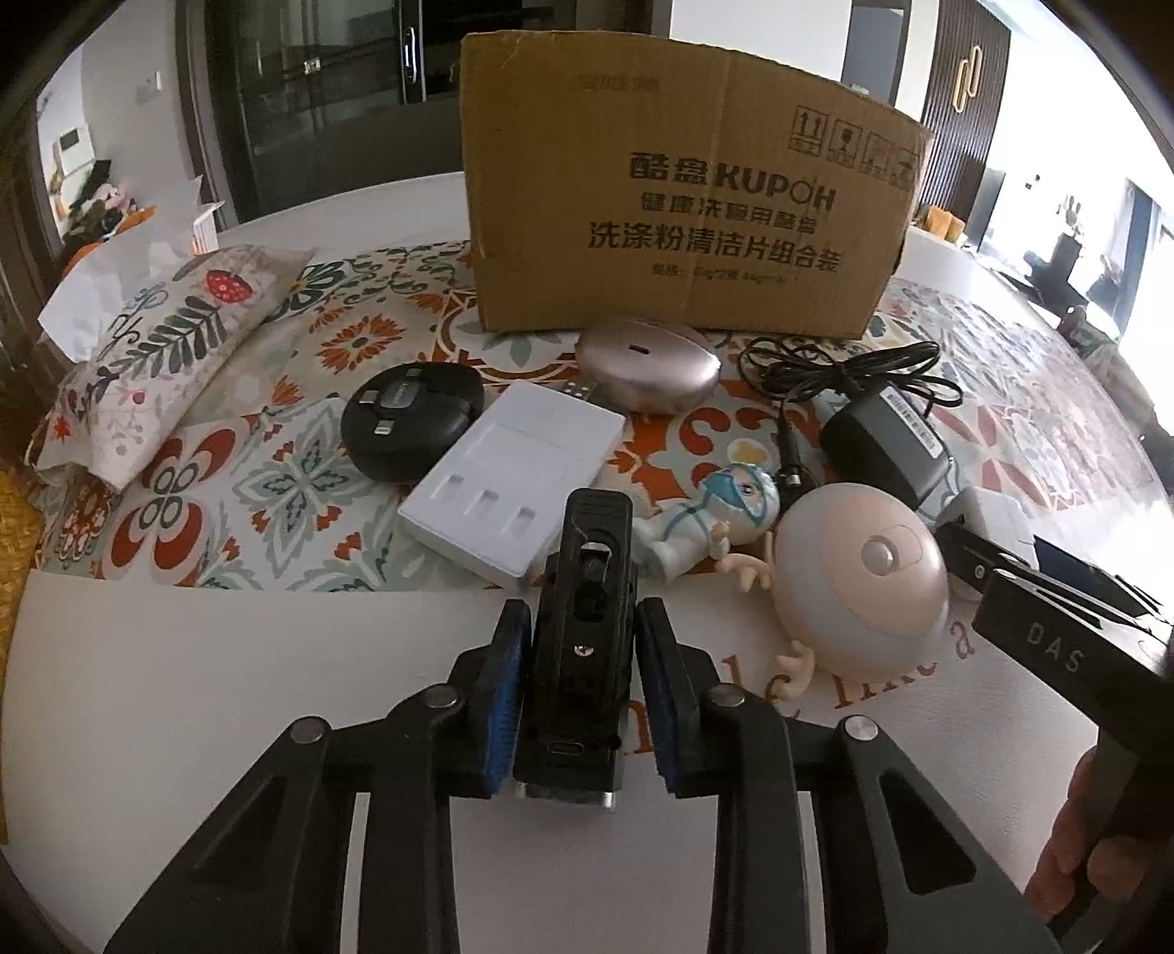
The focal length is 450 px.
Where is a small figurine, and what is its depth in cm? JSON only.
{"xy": [735, 508], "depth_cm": 13.4}
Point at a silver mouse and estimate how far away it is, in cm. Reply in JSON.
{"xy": [646, 365], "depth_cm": 17.1}
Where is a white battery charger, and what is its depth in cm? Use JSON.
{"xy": [491, 505], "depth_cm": 14.1}
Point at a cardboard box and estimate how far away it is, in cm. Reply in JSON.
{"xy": [650, 177], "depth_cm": 15.4}
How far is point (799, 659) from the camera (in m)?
0.115
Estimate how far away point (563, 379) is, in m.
0.202
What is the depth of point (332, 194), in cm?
48.8
